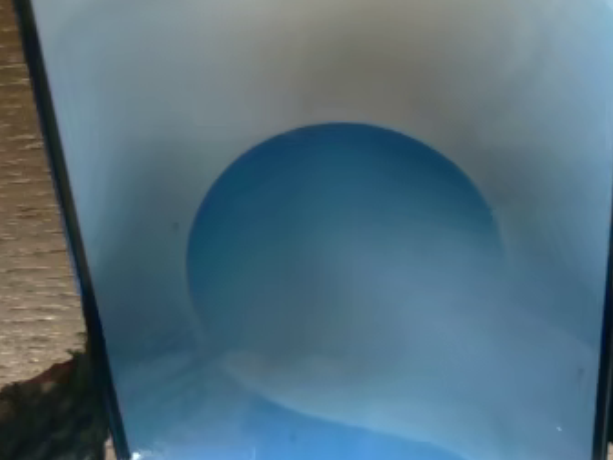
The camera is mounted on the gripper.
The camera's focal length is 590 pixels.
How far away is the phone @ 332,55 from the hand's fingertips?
Approximately 5cm.
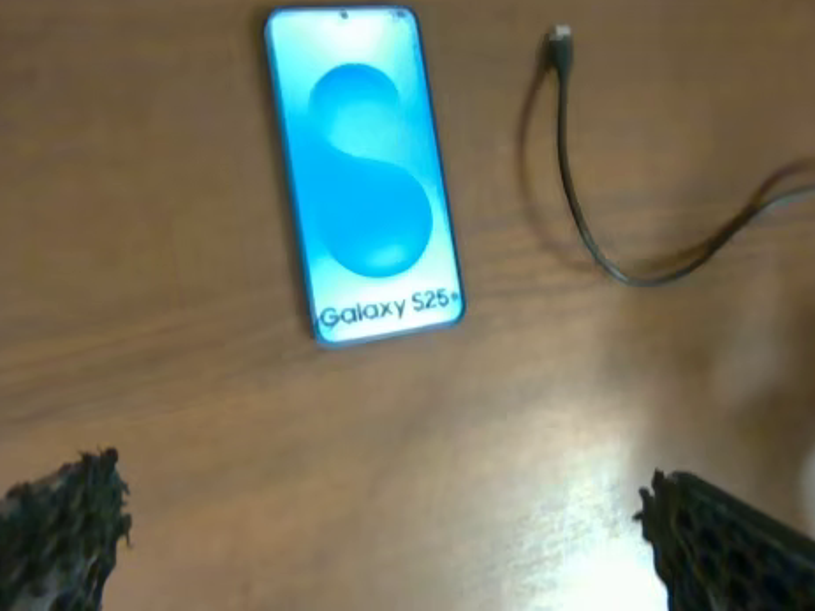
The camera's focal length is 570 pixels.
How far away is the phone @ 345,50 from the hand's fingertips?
Approximately 23cm.
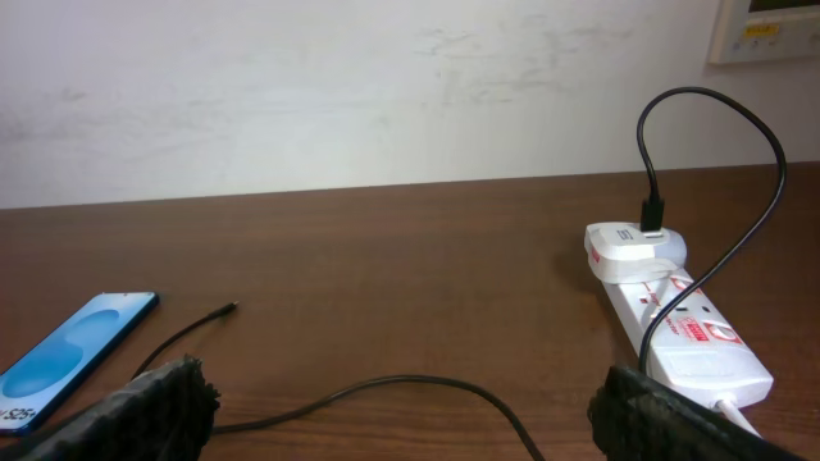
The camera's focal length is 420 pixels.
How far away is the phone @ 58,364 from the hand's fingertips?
Approximately 40cm.
